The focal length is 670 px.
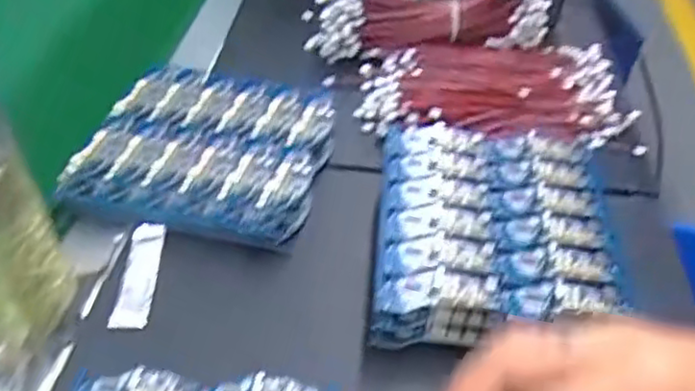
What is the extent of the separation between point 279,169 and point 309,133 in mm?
49

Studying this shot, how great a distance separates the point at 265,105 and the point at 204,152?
0.07m

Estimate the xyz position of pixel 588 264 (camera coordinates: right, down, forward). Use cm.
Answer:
(13.8, 4.0, 38.3)

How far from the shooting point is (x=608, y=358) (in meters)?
0.26

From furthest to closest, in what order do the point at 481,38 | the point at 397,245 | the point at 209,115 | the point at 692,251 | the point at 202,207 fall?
the point at 692,251 → the point at 481,38 → the point at 209,115 → the point at 202,207 → the point at 397,245

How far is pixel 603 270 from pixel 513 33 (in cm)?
29.6

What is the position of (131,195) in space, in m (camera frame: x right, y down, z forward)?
(-0.141, 0.000, 0.435)

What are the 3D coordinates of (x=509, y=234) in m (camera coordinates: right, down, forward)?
(0.098, 0.024, 0.401)

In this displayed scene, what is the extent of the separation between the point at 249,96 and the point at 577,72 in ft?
0.93

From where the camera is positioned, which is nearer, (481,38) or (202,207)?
(202,207)

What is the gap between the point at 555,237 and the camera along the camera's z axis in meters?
0.40

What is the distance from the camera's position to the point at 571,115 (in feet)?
1.78

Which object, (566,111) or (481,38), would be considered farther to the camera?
(481,38)

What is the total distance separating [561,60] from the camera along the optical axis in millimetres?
611

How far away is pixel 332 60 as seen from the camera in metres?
0.60

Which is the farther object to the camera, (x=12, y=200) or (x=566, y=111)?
(x=566, y=111)

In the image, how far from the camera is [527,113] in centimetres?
54.6

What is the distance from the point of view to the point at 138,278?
41.6cm

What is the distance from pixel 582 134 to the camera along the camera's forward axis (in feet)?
1.75

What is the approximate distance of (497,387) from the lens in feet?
0.85

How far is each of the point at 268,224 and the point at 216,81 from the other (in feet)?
0.49

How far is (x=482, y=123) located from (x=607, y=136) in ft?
0.33

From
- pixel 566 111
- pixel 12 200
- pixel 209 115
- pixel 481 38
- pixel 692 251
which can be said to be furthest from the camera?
pixel 692 251
